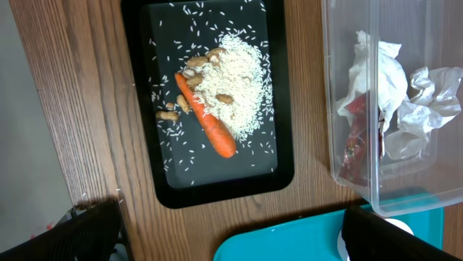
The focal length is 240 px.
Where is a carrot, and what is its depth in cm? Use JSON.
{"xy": [221, 138], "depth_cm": 31.2}
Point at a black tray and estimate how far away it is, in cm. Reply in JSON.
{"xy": [219, 178], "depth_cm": 34.6}
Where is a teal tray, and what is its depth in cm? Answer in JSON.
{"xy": [301, 239], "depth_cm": 39.0}
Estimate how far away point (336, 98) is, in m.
0.340
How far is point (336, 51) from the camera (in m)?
0.327
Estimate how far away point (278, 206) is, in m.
0.373
